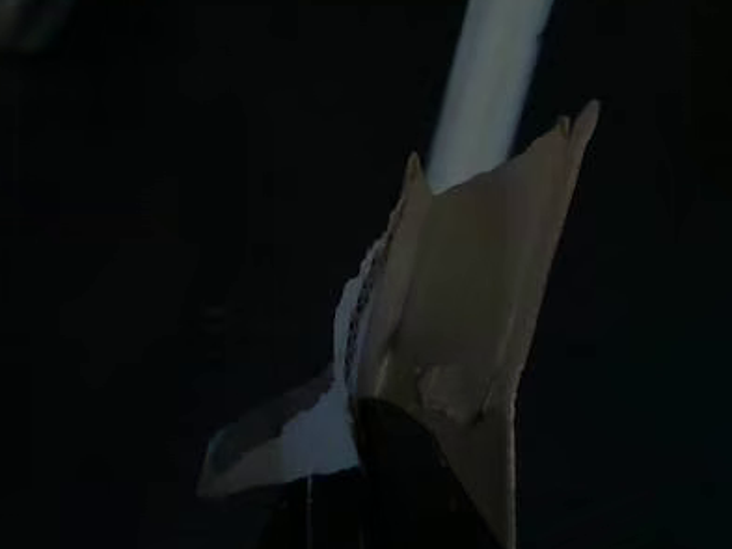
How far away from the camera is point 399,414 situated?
100mm

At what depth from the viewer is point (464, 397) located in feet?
0.45

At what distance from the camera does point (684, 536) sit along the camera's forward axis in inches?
34.29

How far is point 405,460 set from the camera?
0.09m

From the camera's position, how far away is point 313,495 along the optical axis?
0.08 meters

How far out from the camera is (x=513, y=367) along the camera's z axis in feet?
0.48

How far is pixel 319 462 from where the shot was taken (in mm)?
101

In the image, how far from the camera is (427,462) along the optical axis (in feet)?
0.28
